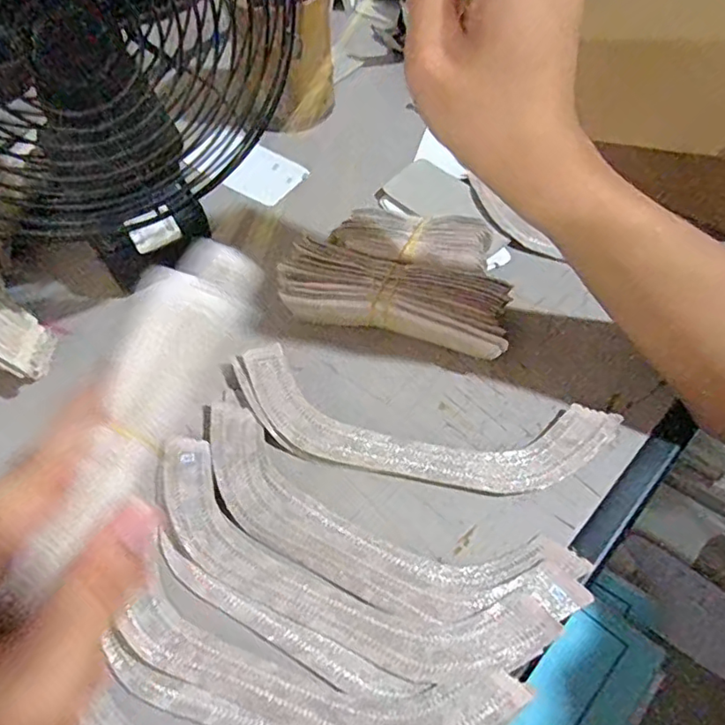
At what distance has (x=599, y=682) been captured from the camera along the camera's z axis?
0.353 metres

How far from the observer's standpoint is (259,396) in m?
0.344

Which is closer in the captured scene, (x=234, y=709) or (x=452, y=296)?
(x=234, y=709)

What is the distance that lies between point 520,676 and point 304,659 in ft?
0.328

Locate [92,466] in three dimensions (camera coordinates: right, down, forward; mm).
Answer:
(-88, 34, 188)

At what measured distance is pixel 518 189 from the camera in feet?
0.869

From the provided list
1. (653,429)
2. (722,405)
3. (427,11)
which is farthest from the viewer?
(653,429)

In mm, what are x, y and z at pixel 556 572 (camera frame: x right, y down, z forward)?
(97, 106, 291)

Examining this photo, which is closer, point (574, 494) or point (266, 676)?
point (266, 676)

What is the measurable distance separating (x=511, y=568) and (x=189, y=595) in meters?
0.163

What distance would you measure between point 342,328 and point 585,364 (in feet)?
0.512

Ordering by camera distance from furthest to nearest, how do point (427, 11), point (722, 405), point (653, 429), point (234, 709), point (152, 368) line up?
point (653, 429) → point (722, 405) → point (234, 709) → point (427, 11) → point (152, 368)

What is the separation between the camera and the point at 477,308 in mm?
355

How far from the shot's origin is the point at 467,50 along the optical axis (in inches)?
9.11

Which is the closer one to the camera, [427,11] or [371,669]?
[427,11]

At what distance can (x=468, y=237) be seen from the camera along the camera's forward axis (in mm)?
383

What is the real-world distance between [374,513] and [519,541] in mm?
78

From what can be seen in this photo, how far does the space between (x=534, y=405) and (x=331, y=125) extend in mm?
404

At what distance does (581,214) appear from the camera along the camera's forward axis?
268 mm

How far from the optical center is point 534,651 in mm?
267

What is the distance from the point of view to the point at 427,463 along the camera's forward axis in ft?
1.069

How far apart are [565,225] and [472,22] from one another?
0.098m

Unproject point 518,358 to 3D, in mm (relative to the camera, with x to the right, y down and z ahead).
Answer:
(99, -3, 367)
